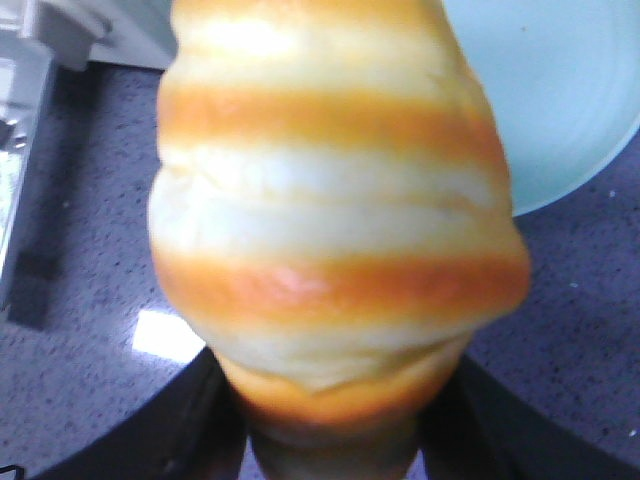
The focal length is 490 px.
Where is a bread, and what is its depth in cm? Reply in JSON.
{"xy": [336, 242], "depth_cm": 6.4}
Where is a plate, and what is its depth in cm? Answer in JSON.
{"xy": [556, 62], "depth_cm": 24.6}
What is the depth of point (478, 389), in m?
0.080
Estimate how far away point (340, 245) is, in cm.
6.4
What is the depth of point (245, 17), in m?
0.068
